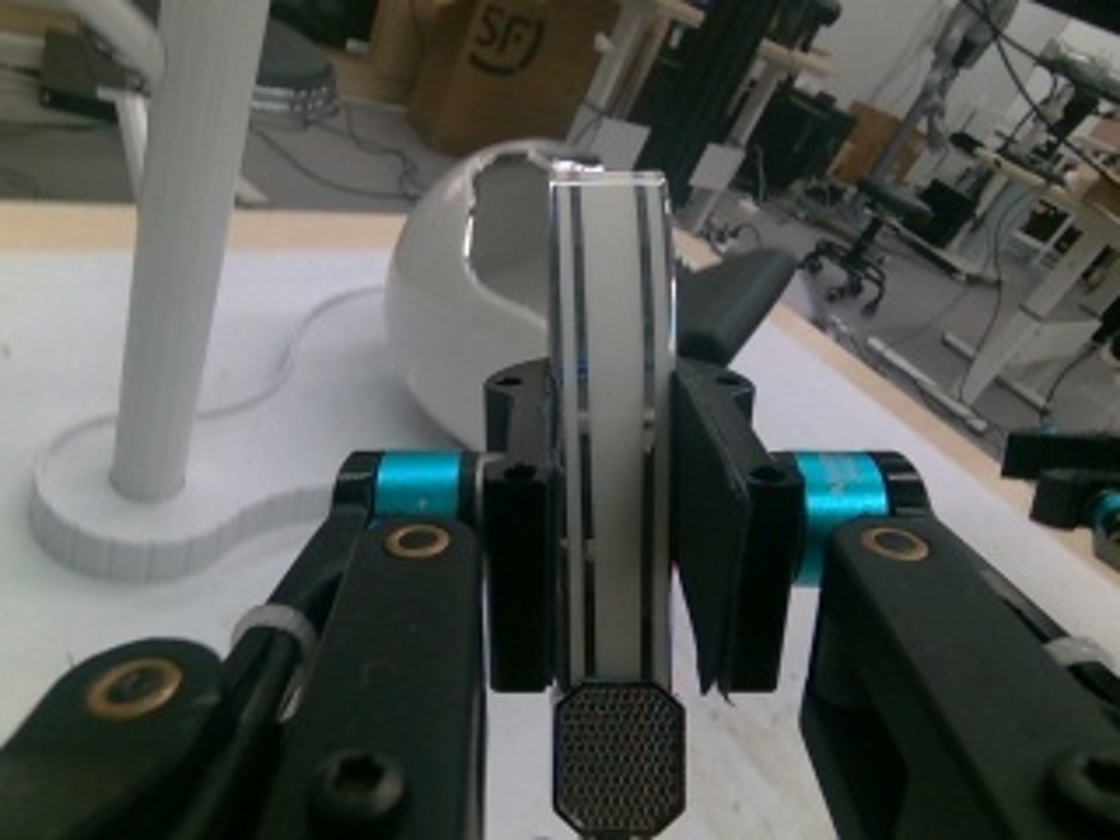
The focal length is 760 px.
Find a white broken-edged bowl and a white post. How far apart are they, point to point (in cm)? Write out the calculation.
White broken-edged bowl: pixel (460, 299), depth: about 23.9 cm
White post: pixel (180, 246), depth: about 18.0 cm
Offset across the image: about 6.0 cm
Depth offset = 23.9 - 18.0 = 5.9 cm
Straight-line distance = sqrt(offset across the image^2 + depth offset^2) = sqrt(6.0^2 + 5.9^2) = 8.4 cm
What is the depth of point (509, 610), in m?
0.079
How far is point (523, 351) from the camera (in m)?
0.236
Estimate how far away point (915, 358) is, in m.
2.847
